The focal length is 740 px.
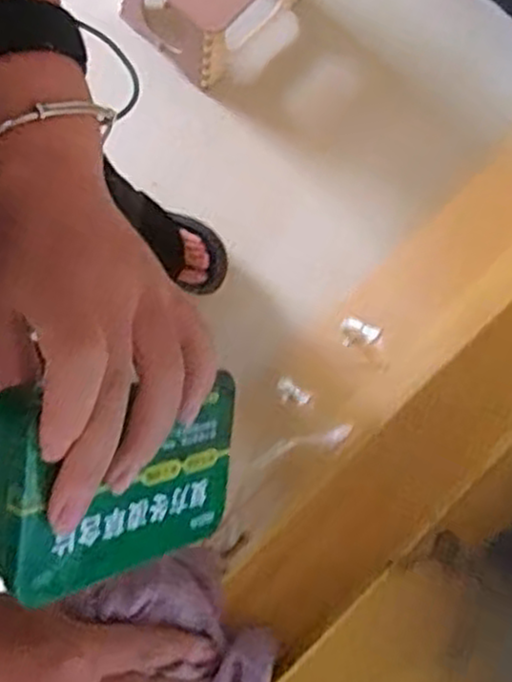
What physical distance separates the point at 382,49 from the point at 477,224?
437mm

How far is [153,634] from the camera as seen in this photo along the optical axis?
394 millimetres

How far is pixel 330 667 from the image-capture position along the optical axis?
1.381 feet

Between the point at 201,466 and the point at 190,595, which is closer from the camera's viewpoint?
the point at 201,466

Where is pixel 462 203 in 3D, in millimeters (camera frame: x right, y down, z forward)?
(421, -293, 1547)

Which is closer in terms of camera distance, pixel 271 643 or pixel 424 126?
pixel 271 643

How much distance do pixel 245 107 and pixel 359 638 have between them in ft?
3.98

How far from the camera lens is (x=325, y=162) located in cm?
148.8

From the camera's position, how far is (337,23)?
1.59 meters

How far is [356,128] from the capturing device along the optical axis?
1.61m

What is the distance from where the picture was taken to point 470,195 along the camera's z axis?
154.0 cm

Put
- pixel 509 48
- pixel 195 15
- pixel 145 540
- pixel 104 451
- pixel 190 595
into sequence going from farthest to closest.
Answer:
1. pixel 509 48
2. pixel 195 15
3. pixel 190 595
4. pixel 145 540
5. pixel 104 451

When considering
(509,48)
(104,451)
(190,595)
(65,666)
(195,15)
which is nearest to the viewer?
(104,451)

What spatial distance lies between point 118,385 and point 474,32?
1.50 metres

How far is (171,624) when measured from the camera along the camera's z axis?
404 mm

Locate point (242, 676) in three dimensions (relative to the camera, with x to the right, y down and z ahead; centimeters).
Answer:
(-0.9, 16.7, 40.7)

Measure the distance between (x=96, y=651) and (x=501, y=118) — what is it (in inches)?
55.40

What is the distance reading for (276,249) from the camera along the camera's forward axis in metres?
1.47

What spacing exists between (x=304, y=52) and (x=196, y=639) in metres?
1.45

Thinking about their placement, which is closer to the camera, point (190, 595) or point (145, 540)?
point (145, 540)

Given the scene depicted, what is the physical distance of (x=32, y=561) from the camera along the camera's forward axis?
0.833ft

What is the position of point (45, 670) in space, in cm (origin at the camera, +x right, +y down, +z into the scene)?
(-10.1, 15.1, 36.4)

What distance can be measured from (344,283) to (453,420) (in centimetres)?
103.4
